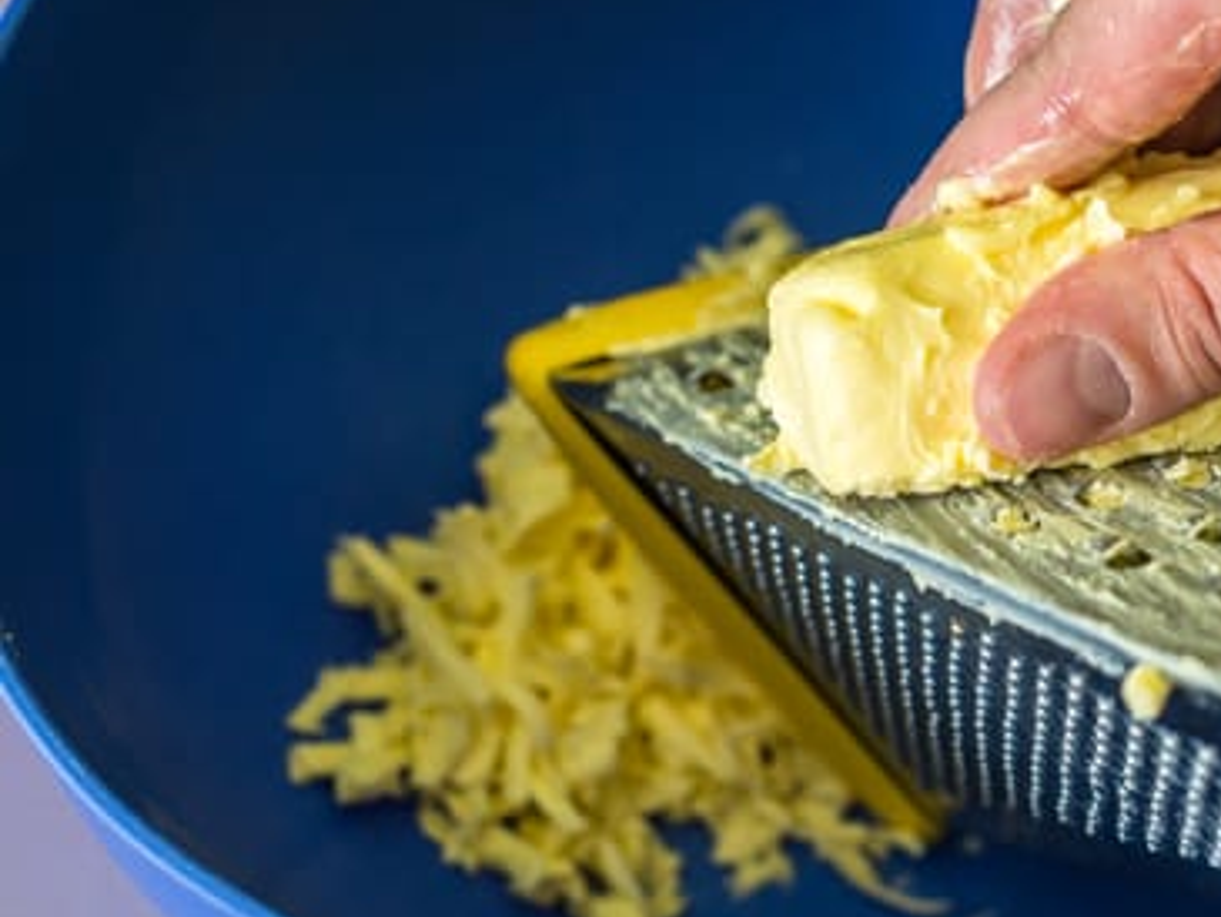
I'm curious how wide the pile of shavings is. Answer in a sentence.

The pile of shavings is roughly 10.2 cm across.

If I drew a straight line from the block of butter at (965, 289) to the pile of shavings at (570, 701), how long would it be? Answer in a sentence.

The vector from the block of butter at (965, 289) to the pile of shavings at (570, 701) has a length of 13.7 cm.

